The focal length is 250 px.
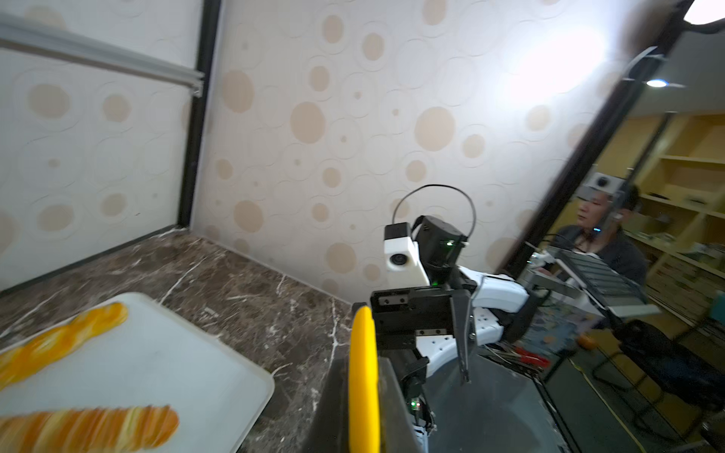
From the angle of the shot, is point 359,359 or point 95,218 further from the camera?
point 95,218

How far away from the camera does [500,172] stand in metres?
0.684

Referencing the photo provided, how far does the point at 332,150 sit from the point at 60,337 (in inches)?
25.26

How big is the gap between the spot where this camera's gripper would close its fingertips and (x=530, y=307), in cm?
49.4

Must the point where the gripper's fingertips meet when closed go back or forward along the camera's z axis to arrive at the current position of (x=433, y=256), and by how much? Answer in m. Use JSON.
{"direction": "forward", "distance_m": 0.273}

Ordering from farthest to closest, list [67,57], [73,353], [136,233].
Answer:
[136,233] → [67,57] → [73,353]

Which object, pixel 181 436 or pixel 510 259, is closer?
pixel 181 436

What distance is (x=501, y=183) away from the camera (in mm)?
692

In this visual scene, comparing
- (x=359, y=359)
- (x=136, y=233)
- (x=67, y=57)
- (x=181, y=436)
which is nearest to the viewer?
(x=359, y=359)

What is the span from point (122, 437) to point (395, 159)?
72.0cm

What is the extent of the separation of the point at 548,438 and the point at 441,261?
643 millimetres

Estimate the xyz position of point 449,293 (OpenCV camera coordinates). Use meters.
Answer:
(0.104, 0.073, 0.291)

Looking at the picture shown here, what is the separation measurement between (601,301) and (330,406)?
2.475 feet

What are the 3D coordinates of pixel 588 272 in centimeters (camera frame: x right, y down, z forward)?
(56.4, 10.8, 62.4)

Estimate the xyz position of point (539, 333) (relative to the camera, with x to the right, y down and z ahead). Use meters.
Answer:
(0.605, 0.340, 0.852)

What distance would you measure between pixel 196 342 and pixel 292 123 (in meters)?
0.563

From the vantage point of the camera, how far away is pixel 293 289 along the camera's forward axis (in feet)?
2.503

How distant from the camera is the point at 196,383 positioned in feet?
1.479

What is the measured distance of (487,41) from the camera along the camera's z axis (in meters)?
0.603

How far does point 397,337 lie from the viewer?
0.321 metres

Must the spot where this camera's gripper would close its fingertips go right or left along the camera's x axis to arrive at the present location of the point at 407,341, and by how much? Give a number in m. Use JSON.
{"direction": "right", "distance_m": 0.060}

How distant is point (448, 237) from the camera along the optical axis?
0.359 meters

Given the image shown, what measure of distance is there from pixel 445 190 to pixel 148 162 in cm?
81.6

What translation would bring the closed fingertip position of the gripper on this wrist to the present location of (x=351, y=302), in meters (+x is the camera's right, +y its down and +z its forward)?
(-0.030, 0.201, 0.790)

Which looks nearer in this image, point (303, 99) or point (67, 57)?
point (67, 57)

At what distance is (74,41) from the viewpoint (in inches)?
17.13

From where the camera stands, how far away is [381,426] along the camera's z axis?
6.2 centimetres
